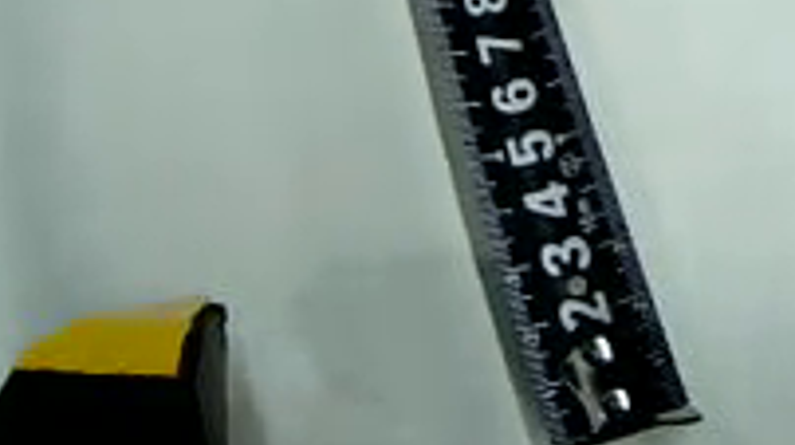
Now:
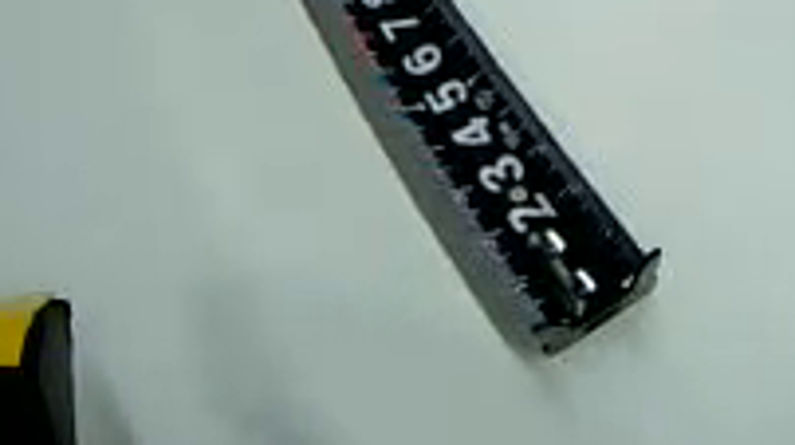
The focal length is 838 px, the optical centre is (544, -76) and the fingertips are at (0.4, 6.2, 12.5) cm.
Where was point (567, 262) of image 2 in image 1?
[605, 378]
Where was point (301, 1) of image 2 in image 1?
out of view
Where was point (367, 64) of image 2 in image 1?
[452, 83]
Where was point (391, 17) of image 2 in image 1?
[491, 33]
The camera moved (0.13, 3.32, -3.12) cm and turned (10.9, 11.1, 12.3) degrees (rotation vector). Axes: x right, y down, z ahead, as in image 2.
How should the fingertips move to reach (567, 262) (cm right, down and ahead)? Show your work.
Match in image 1: (605, 378)
Lens distortion: too large to triangulate
Depth by eye ≈ 13.5 cm
Right of the camera ≈ 0.4 cm
Down from the camera ≈ 5.8 cm
Offset = (right, down, depth) - fingertips = (0.4, 5.8, 13.5) - (0.4, 6.2, 12.5) = (0.0, -0.4, 1.0) cm
Between the fingers? maybe
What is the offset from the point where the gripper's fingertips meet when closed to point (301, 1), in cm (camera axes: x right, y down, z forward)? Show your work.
Match in image 1: out of view, so can't triangulate
Depth by eye ≈ 19.1 cm
Right of the camera ≈ -5.7 cm
Down from the camera ≈ 1.8 cm
Offset = (right, down, depth) - fingertips = (-5.7, 1.8, 19.1) - (0.4, 6.2, 12.5) = (-6.1, -4.4, 6.6) cm
Between the fingers? no
